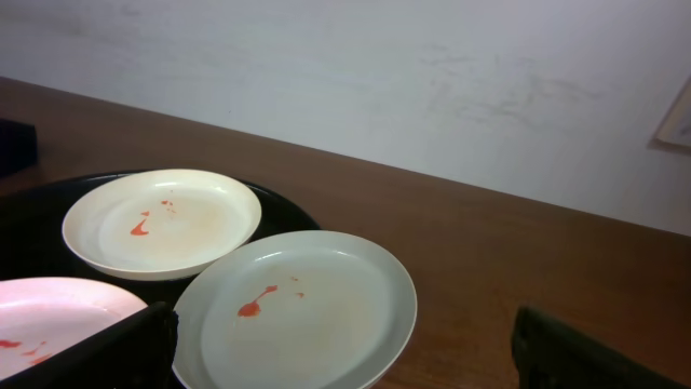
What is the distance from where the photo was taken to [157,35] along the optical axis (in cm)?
61.2

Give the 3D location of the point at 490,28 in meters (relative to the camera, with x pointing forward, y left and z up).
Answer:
(0.509, -0.217, 0.241)

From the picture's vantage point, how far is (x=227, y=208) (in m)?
0.421

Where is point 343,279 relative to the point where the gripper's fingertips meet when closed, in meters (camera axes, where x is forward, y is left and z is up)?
(0.222, -0.002, -0.043)

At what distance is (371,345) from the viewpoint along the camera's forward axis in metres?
0.253

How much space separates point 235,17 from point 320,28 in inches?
5.66

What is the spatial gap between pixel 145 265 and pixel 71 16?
0.579m

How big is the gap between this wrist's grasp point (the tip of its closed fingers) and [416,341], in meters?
0.241

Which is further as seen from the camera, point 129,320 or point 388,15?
point 388,15

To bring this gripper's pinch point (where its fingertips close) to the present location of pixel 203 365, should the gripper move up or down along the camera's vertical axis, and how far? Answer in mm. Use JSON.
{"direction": "down", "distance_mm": 85}

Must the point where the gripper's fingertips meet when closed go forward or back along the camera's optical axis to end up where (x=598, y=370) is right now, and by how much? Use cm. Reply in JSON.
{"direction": "back", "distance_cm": 3.1}

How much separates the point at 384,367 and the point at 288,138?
19.69 inches

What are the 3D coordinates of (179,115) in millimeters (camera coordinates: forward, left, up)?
(674, 314, 151)

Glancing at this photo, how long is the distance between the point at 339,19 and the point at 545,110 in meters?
0.352

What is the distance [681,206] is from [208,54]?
830mm

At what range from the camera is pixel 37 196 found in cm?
37.1

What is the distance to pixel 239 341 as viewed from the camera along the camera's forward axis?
262mm

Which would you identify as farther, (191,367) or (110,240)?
(110,240)

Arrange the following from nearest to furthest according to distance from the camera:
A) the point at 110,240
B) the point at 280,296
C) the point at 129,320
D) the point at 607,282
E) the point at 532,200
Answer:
the point at 129,320
the point at 280,296
the point at 110,240
the point at 607,282
the point at 532,200

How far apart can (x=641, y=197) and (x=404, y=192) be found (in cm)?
39.7

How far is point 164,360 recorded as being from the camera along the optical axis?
0.290ft

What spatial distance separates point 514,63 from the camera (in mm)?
523

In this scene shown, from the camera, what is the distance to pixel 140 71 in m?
0.650

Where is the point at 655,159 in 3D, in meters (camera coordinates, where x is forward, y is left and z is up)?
(0.542, -0.490, 0.053)

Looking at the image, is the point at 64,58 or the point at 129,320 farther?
the point at 64,58

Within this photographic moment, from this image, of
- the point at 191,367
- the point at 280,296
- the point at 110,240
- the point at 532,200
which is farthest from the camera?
the point at 532,200

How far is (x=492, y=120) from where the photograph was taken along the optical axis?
0.566 meters
